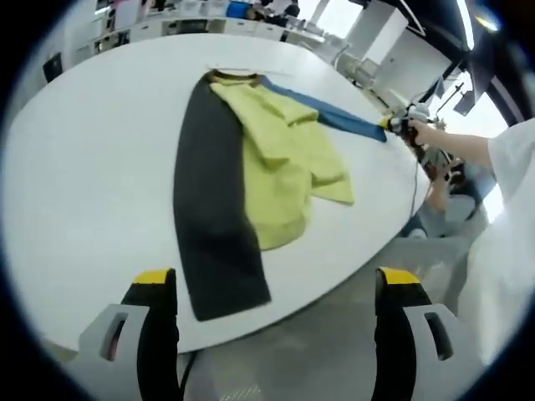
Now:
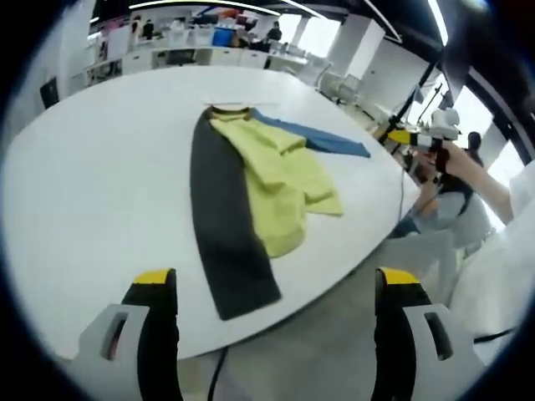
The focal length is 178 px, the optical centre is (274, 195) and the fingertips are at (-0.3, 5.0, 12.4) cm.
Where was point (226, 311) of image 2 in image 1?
[204, 310]
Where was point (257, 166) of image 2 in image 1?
[259, 136]
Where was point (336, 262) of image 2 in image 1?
[340, 260]
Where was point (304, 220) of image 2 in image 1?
[308, 205]
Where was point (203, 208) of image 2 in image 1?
[188, 182]
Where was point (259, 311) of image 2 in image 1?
[243, 313]
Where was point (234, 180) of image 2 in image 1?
[229, 149]
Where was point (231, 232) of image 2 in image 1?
[216, 215]
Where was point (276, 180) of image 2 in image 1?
[279, 155]
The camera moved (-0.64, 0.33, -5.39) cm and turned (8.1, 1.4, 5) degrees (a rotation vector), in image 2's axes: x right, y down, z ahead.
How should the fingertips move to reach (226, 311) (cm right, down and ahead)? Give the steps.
Same point in image 1: (204, 310)
Lens distortion: too large to triangulate
Depth by eye ≈ 18.4 cm
Right of the camera ≈ -6.1 cm
Down from the camera ≈ 14.5 cm
Offset = (right, down, depth) − fingertips = (-6.1, 14.5, 18.4) − (-0.3, 5.0, 12.4) = (-5.8, 9.5, 6.0) cm
If I closed now, would that point be between the fingertips? no
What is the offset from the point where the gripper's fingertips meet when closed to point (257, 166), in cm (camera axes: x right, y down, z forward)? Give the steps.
Same point in image 1: (259, 136)
Lens distortion: small
Without the rotation = (259, 136) rotated by (-8.1, -1.4, -5) degrees = (251, 164)
Shift in x = 251 − 257 = -6 px, too small to triangulate
Depth by eye ≈ 32.5 cm
Right of the camera = (x − centre x) × depth / focal length = (257 − 274) × 32.5 / 178 = -3.1 cm
Down from the camera = (y − centre y) × depth / focal length = (166 − 195) × 32.5 / 178 = -5.3 cm
Offset = (right, down, depth) − fingertips = (-3.1, -5.3, 32.5) − (-0.3, 5.0, 12.4) = (-2.8, -10.3, 20.1) cm
If I closed now, would that point be between the fingertips? no
